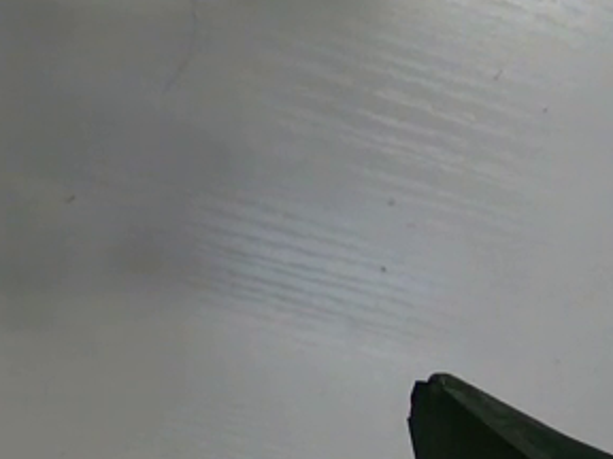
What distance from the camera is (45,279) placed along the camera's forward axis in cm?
24.0

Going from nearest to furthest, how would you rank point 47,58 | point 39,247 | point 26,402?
point 47,58 → point 39,247 → point 26,402

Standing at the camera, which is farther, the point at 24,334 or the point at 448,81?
the point at 24,334

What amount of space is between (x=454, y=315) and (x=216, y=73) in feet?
0.327

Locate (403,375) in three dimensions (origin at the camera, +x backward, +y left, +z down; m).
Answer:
(-0.261, -0.029, 0.045)

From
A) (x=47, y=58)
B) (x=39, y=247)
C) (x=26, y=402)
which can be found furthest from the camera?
(x=26, y=402)

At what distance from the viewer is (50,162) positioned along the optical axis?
0.739 ft

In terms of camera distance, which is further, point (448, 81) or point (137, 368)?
point (137, 368)

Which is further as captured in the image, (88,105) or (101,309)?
(101,309)

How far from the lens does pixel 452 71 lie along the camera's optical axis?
0.733 feet

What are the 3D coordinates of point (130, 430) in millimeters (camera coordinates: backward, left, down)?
(-264, 57, 65)

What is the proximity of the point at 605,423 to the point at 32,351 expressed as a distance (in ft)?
0.586

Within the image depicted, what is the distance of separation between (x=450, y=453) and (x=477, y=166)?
0.382 ft

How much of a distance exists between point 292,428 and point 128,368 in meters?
0.056

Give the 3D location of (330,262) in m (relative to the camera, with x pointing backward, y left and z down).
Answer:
(-0.243, -0.006, 0.010)

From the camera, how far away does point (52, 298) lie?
24.3 centimetres

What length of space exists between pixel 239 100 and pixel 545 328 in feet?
0.370

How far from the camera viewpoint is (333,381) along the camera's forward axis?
260mm

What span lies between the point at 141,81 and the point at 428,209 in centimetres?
8.6

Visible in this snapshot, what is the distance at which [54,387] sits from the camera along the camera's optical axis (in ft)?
0.838

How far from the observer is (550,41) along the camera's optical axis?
222 millimetres

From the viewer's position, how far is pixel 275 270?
0.244m

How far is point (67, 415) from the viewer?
0.260m
